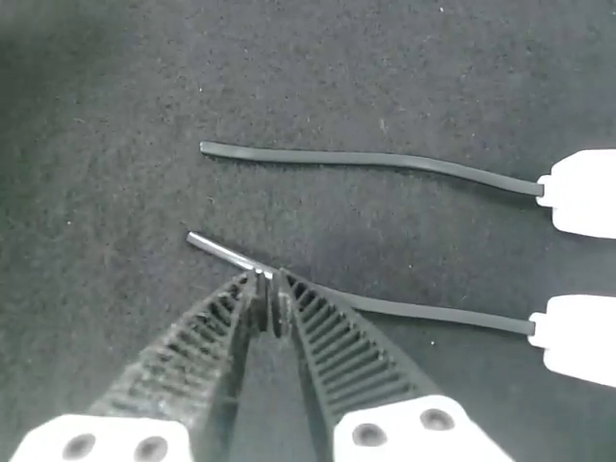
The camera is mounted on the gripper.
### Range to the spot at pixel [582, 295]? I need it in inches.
6.5 in

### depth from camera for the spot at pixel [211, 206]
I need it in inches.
6.6 in

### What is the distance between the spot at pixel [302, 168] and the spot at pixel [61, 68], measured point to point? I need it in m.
0.107 m

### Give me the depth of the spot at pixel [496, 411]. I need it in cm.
15.6 cm

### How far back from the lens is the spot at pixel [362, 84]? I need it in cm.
18.0 cm

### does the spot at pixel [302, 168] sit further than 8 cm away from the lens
yes

